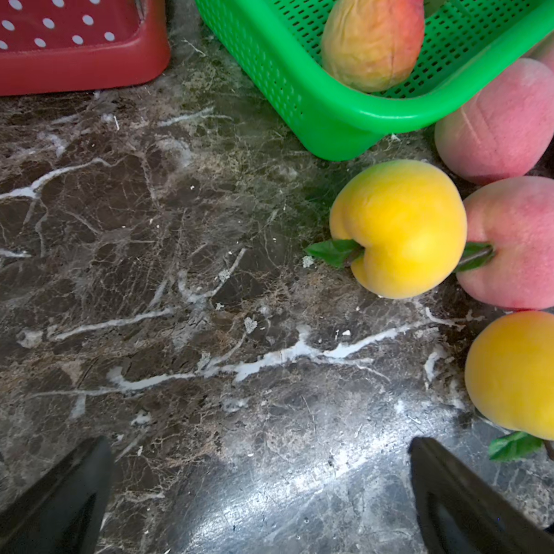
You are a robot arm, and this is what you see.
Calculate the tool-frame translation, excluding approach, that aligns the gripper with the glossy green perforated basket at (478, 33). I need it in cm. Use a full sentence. It's 20.7 cm right and 14.6 cm up in the gripper's frame.
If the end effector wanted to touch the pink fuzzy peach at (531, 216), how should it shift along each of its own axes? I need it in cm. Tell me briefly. You'd move 15.8 cm right, 3.5 cm up and 11.2 cm forward.
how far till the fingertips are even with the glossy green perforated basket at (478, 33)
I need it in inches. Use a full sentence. The glossy green perforated basket at (478, 33) lies ahead of the gripper tips, along the gripper axis, by 11.6 in.
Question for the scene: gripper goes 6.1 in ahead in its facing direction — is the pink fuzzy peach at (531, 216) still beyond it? no
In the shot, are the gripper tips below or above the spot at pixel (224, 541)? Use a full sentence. The gripper tips appear above the spot at pixel (224, 541) in the shot.
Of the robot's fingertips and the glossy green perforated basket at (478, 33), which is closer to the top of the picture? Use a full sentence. The glossy green perforated basket at (478, 33) is closer to the top edge than the robot's fingertips.
